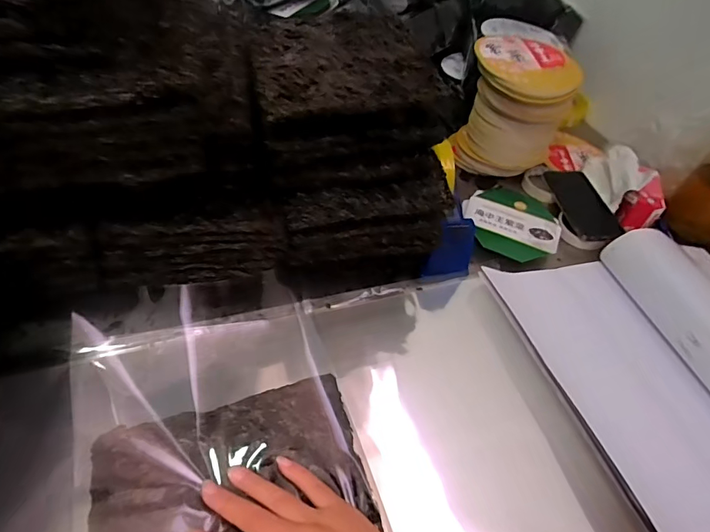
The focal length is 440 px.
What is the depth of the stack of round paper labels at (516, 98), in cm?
71.9
